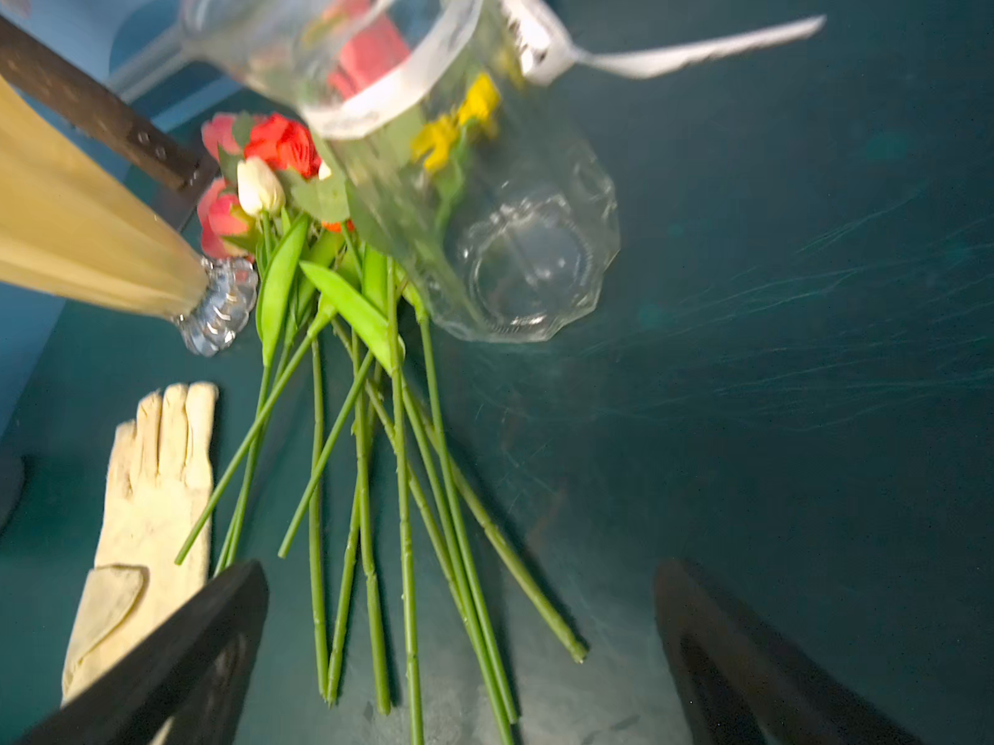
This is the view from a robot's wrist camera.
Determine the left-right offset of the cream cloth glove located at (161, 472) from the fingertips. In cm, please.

24.3 centimetres to the left

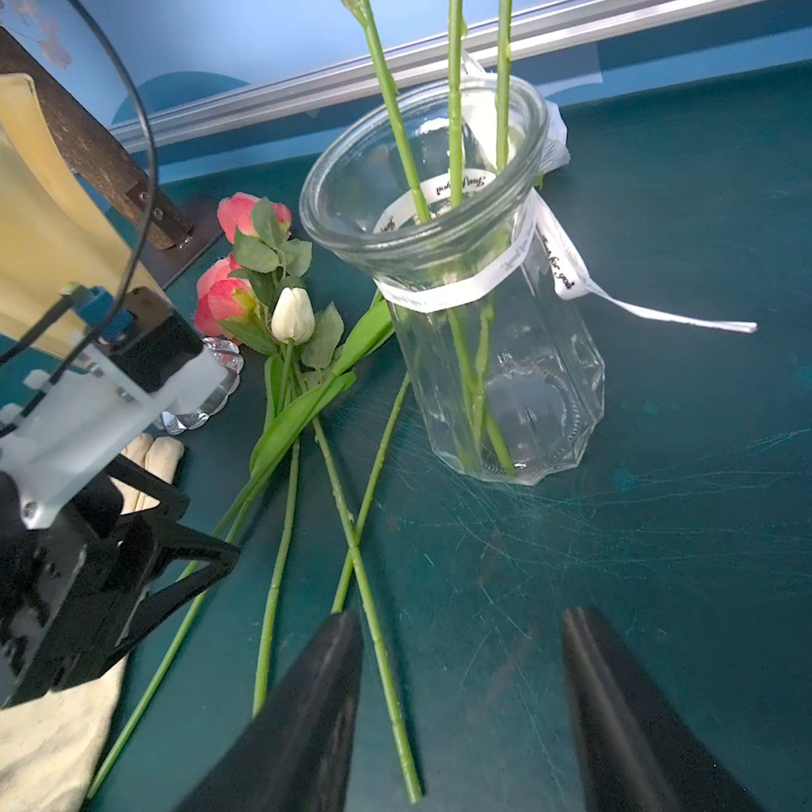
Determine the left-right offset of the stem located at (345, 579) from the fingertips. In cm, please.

6.7 centimetres to the left

